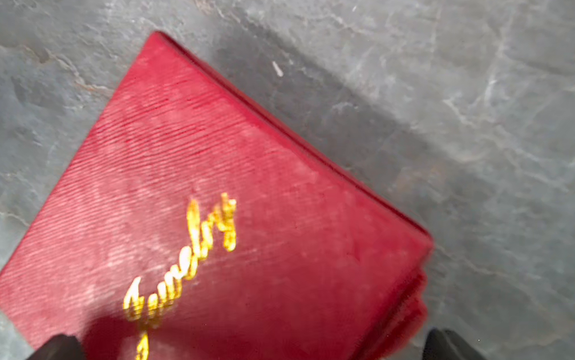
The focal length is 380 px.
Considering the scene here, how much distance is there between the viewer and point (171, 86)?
0.093 meters

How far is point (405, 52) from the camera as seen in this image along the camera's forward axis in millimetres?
120

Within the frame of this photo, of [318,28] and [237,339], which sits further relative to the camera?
[318,28]

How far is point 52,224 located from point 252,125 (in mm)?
60

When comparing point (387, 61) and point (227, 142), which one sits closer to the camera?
point (227, 142)

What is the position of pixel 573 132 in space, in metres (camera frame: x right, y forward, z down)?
(0.080, 0.115, -0.013)

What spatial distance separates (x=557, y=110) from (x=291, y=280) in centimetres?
9.0

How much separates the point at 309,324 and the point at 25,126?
5.06 inches

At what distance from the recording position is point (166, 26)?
0.131m

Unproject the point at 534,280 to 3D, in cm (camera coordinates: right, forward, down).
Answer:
(6.8, 11.8, 2.5)

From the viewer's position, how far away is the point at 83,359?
96 millimetres

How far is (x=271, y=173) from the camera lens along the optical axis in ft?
0.296

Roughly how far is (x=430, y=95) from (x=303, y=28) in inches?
1.76

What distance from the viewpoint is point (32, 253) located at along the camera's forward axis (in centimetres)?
10.0

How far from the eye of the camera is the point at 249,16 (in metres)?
0.127

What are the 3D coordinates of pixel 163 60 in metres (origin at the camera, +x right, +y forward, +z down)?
(-0.032, 0.093, -0.029)

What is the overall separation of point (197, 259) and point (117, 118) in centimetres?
4.0

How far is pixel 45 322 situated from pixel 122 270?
2.6 cm

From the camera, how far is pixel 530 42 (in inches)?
4.55

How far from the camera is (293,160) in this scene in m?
0.090

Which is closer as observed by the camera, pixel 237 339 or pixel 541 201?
pixel 237 339
